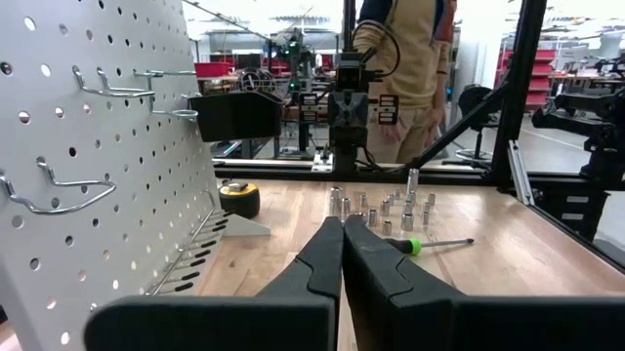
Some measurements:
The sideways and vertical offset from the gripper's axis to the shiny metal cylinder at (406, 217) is 14 cm right and 19 cm down.
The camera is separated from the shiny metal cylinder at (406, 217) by 53 cm.
